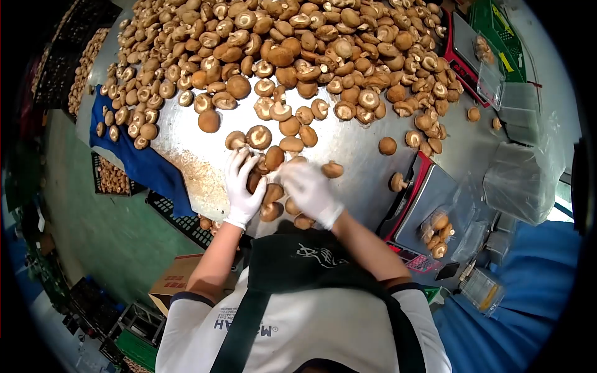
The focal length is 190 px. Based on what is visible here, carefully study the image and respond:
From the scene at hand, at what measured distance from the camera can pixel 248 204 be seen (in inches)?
14.96

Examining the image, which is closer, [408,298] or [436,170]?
[408,298]

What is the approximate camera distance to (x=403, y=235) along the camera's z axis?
1.341 ft

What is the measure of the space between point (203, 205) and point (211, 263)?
0.175 meters

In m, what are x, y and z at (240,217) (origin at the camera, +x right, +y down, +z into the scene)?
(-0.116, 0.065, 0.389)

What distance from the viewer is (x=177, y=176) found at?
0.443 meters

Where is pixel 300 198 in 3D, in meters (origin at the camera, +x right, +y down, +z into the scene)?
(0.009, 0.021, 0.352)

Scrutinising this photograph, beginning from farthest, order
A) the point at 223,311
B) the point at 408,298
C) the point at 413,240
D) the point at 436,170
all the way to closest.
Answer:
the point at 413,240, the point at 436,170, the point at 408,298, the point at 223,311

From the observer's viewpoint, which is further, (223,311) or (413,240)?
(413,240)

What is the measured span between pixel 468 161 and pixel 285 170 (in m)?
0.633

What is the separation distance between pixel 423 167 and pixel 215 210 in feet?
1.813

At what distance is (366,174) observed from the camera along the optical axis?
47.8cm

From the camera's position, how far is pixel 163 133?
41.1cm

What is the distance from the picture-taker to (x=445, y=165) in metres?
0.469

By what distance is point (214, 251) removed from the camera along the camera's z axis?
361 millimetres

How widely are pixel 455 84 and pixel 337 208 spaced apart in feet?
1.795

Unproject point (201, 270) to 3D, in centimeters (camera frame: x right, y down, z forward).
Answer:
(-19.9, 17.7, 34.3)

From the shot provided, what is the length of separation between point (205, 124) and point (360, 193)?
423 mm

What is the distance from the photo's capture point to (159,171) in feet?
1.423

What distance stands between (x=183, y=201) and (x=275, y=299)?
1.274 ft

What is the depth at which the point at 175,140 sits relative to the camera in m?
0.422

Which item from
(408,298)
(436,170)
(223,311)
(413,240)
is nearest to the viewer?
(223,311)

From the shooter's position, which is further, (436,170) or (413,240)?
(413,240)
